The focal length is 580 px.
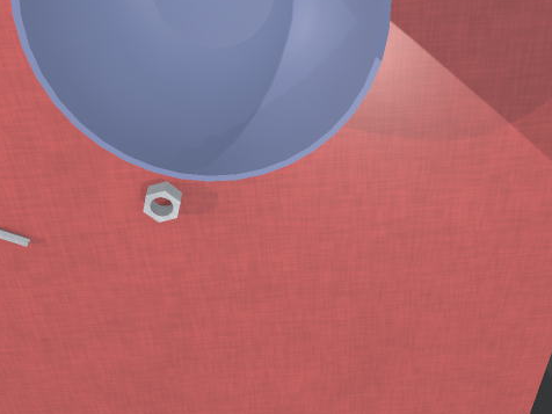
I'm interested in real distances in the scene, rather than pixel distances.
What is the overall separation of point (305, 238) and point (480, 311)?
0.141m

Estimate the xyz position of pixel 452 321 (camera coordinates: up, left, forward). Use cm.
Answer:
(-8.0, -12.4, 40.5)

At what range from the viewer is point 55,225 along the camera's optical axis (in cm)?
34.5

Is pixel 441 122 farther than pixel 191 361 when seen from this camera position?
No

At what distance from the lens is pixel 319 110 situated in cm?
26.3

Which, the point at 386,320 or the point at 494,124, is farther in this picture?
the point at 386,320

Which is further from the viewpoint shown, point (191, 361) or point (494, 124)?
point (191, 361)

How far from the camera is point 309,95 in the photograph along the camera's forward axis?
270 mm

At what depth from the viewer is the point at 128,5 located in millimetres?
267

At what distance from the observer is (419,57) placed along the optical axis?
0.294 metres

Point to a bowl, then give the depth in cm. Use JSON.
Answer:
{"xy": [202, 29], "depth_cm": 27.8}

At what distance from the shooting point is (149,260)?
1.190ft

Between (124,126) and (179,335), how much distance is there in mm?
186

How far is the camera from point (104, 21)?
26.2cm

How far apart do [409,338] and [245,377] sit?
0.403 ft

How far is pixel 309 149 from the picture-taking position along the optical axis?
0.256 m

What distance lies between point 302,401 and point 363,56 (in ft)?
0.969

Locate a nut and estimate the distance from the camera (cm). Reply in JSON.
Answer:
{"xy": [161, 210], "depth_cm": 33.6}

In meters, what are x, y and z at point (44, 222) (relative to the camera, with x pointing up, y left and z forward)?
(-0.009, 0.135, 0.343)
